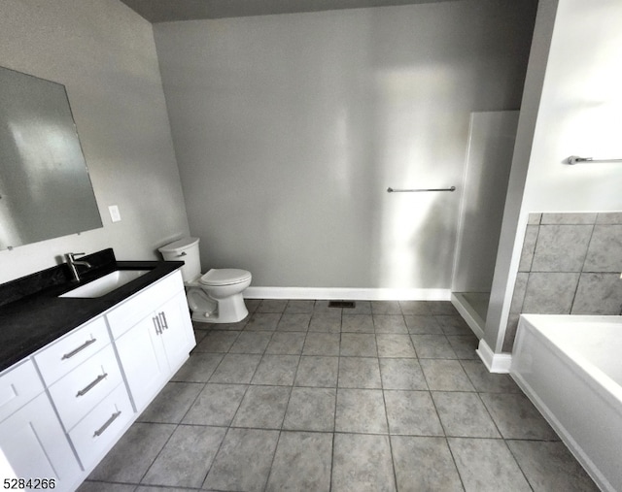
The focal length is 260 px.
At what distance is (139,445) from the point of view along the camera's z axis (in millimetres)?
1359

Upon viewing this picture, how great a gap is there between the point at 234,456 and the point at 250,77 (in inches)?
106

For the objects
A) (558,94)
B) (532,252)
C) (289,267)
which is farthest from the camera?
(289,267)

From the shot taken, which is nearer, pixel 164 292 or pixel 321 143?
pixel 164 292

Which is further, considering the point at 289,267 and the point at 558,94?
the point at 289,267

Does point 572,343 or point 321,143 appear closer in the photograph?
point 572,343

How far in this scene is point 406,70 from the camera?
2.12 metres

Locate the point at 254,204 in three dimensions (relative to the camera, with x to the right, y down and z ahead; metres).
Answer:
(-0.56, -0.41, 2.56)

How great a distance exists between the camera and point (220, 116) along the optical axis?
7.79ft

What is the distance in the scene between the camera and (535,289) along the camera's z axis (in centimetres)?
157

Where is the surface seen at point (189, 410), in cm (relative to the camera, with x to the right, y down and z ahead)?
(-73, 98, 156)

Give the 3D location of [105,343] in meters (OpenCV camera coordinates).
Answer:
(-0.99, 0.47, 1.26)

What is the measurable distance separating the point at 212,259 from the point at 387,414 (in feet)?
7.02

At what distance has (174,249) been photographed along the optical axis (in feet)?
7.21

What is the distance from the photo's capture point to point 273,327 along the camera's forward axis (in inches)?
91.9

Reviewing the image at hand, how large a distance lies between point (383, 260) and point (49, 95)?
104 inches

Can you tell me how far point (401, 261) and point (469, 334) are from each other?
2.71ft

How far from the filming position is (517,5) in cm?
196

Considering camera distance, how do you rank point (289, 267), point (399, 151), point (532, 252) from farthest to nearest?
1. point (289, 267)
2. point (399, 151)
3. point (532, 252)

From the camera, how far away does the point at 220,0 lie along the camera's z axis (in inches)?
75.7

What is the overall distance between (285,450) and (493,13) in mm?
3237

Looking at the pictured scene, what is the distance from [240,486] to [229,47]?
2.99 metres

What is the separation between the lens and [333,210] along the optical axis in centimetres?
251
